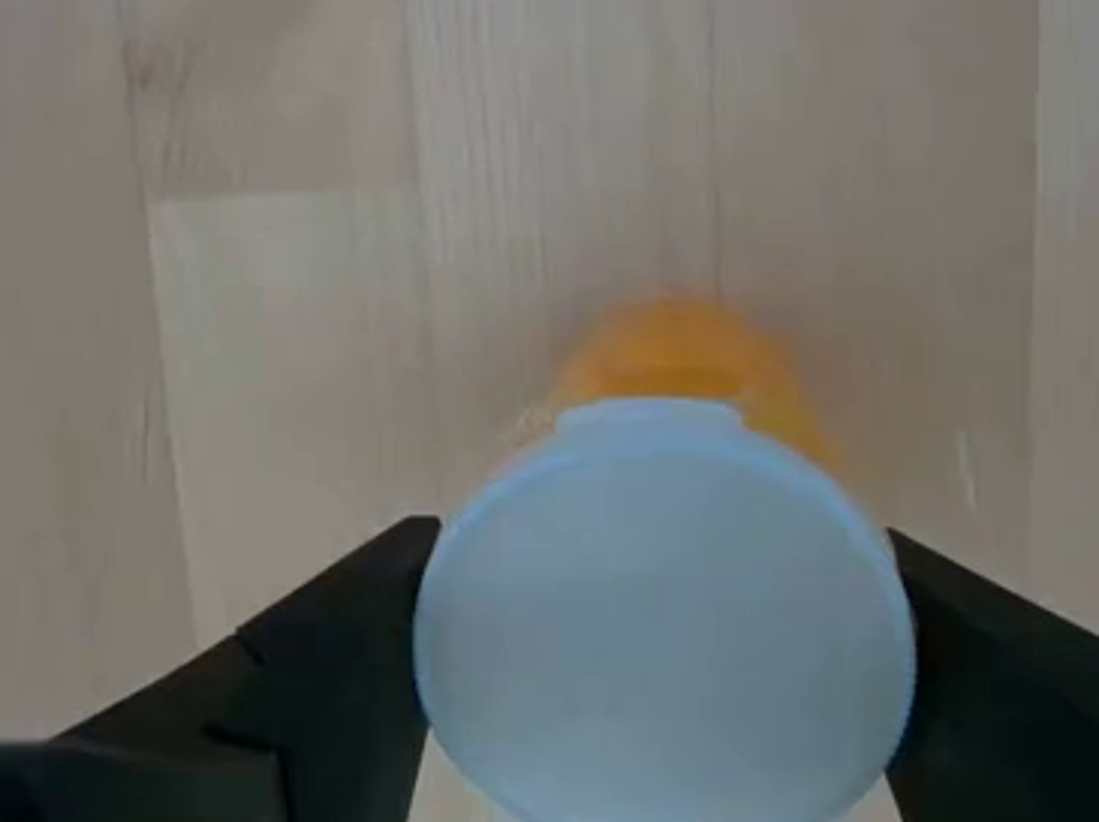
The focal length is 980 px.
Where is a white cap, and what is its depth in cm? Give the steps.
Pixel: (663, 618)
Opposite edges: (498, 477), (836, 815)
Size in the image = √((836 - 498)² + (815 - 477)²) = 478 px
Physical size ≈ 4.3 cm
Distance = focal length · physical size / size in the image = 980 · 4.3 / 478 = 8.8 cm
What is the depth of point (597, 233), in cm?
15.2
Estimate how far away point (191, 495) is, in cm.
16.9
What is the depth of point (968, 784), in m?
0.081
